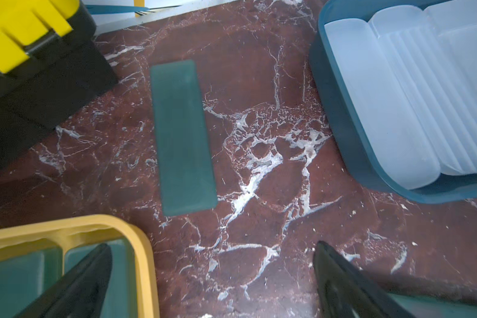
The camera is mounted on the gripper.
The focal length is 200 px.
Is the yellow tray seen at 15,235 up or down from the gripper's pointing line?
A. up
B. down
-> B
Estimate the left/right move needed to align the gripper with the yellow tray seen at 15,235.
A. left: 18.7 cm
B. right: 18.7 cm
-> A
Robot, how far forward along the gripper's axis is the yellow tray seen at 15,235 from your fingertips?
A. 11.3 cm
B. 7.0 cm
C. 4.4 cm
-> B
